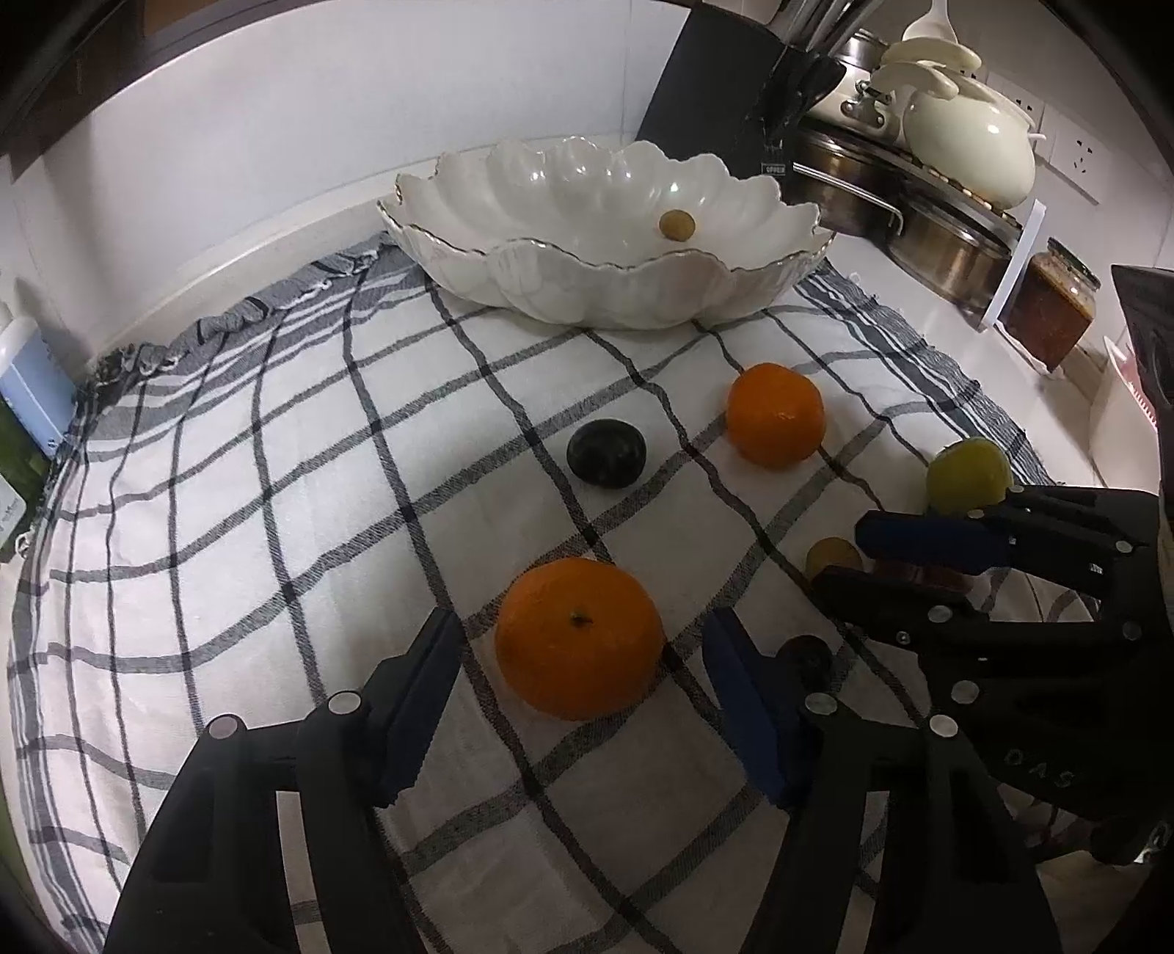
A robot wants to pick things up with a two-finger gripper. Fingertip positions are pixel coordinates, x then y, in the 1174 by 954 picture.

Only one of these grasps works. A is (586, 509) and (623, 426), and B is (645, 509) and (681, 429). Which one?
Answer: A

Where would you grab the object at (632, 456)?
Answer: [[542, 449], [671, 479]]

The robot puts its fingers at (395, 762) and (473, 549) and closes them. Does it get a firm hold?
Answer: No

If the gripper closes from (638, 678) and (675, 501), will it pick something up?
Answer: No

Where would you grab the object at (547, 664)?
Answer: [[468, 638], [690, 655]]

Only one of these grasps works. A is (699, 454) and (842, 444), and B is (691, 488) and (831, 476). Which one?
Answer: A

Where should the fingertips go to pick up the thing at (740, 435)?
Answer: [[694, 435], [836, 439]]

